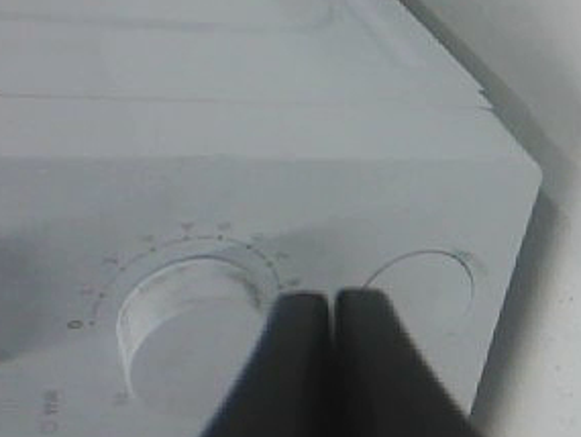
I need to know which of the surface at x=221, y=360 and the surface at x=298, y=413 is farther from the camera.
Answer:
surface at x=221, y=360
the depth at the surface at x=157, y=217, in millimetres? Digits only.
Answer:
244
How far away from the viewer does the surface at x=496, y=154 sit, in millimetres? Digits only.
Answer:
270
